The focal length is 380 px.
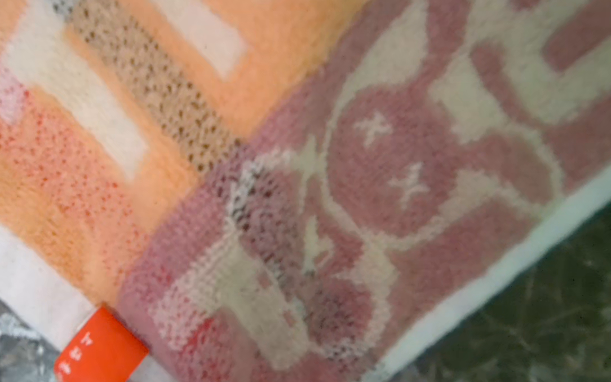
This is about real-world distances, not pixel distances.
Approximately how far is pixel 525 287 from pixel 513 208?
19 mm

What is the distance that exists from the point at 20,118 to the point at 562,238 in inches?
5.03

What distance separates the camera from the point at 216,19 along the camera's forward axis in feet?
0.262

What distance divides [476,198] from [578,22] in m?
0.039

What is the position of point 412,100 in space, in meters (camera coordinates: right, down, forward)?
(0.021, -0.018, 0.094)

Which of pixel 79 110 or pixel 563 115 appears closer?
pixel 79 110

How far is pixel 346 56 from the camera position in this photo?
8.8cm

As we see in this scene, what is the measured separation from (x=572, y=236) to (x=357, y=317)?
0.176ft

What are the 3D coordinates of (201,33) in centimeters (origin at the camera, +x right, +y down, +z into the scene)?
(-2.2, -3.0, 7.9)

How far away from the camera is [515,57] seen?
0.326ft

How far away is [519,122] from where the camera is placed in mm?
100

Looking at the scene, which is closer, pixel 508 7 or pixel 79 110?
pixel 79 110

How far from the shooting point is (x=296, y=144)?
0.084 meters

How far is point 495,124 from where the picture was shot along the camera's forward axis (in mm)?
99

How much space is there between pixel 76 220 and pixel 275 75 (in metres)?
0.053

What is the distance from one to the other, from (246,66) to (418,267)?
0.057 meters

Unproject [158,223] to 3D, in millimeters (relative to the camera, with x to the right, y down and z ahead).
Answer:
(-32, 6, 77)

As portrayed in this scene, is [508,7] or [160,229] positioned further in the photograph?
[508,7]

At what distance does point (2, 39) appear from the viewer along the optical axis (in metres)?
0.074

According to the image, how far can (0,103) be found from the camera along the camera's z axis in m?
0.074

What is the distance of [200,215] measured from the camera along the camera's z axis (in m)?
0.077
